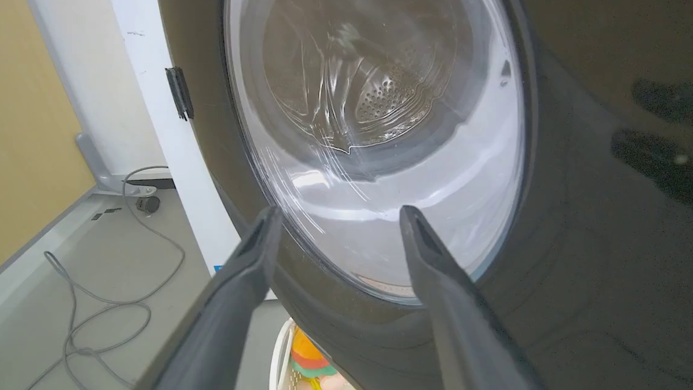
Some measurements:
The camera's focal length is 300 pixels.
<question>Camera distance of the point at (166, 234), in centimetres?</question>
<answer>roughly 87.0 centimetres</answer>
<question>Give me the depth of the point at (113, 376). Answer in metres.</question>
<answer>roughly 0.537 metres</answer>
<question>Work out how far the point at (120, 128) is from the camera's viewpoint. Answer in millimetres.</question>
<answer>roughly 933 millimetres</answer>
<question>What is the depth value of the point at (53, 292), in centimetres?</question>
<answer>roughly 70.5 centimetres</answer>
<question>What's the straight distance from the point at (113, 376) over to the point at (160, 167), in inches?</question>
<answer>roughly 26.7 inches</answer>
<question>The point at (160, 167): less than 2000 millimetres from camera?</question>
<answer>yes</answer>
